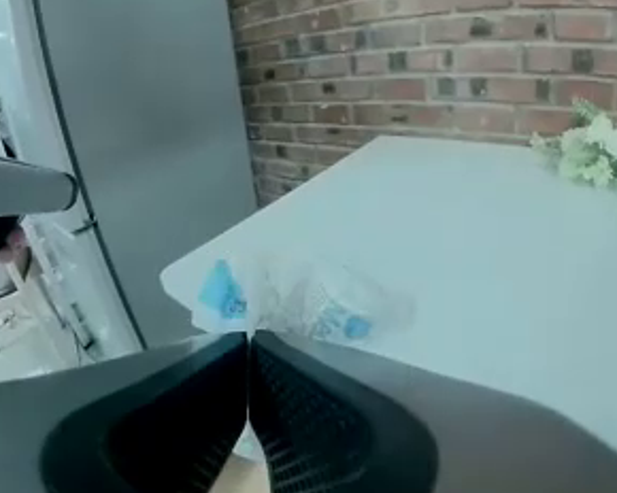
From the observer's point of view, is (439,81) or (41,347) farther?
(41,347)

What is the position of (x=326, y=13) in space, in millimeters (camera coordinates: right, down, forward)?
(59, -536, 636)

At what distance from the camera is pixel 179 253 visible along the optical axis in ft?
2.595

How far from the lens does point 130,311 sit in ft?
2.344

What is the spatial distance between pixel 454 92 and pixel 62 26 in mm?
778

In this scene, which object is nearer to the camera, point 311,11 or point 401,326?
point 401,326

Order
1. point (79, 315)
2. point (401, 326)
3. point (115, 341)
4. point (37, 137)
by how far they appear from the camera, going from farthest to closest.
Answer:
1. point (79, 315)
2. point (115, 341)
3. point (37, 137)
4. point (401, 326)

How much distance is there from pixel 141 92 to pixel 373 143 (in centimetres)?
51.7

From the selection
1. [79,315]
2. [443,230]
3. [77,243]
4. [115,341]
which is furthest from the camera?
[79,315]

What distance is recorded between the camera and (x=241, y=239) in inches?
15.55

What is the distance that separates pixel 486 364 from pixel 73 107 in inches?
27.36

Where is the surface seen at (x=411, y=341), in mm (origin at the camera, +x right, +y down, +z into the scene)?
(81, 75, 256)

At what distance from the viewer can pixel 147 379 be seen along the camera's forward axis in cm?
7.9

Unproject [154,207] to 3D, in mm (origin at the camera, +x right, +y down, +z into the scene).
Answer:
(-353, -82, 687)

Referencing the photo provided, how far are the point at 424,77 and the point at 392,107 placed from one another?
0.099 m

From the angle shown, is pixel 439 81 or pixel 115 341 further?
pixel 115 341

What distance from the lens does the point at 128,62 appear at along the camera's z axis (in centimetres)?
52.4

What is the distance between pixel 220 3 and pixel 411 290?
0.815 metres

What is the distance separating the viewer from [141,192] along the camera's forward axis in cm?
64.7

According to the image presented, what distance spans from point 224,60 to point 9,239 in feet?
2.458

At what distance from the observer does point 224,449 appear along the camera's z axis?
0.343 feet

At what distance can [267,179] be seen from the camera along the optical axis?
1022 mm

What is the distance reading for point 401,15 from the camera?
0.562m
